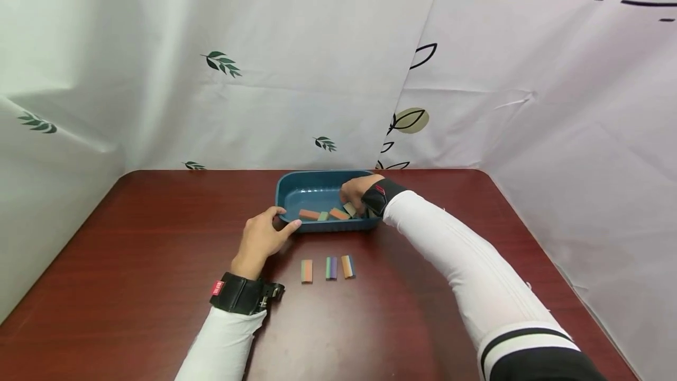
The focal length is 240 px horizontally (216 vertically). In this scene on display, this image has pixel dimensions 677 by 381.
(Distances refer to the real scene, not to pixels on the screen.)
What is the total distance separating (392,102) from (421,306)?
18.10 inches

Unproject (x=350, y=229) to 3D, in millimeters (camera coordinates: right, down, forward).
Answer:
(27, 94, 534)

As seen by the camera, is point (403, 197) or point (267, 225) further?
point (267, 225)

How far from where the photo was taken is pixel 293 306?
0.431 metres

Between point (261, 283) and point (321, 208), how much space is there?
245mm

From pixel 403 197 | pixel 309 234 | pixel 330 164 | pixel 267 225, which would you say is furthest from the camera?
pixel 330 164

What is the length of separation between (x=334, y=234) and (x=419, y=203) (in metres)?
0.238

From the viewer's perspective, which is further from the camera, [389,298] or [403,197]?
[389,298]

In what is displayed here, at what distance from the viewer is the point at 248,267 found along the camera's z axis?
37.8 centimetres

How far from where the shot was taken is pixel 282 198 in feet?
1.898

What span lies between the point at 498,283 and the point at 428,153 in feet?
1.515

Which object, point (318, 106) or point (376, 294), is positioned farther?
point (318, 106)

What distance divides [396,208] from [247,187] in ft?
1.539

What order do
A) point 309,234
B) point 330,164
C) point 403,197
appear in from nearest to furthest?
point 403,197 < point 309,234 < point 330,164

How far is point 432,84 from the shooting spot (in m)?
0.522

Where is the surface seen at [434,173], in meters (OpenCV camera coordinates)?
(0.281, -0.058, 0.712)

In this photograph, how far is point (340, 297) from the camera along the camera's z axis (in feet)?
1.471

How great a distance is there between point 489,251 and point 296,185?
0.425m

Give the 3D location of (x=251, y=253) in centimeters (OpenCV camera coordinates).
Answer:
(-13.7, 11.0, 38.8)

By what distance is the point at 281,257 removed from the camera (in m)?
0.491

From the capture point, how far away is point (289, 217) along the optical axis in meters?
0.547

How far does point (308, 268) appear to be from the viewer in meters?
0.466

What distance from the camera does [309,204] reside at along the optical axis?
58.3 centimetres
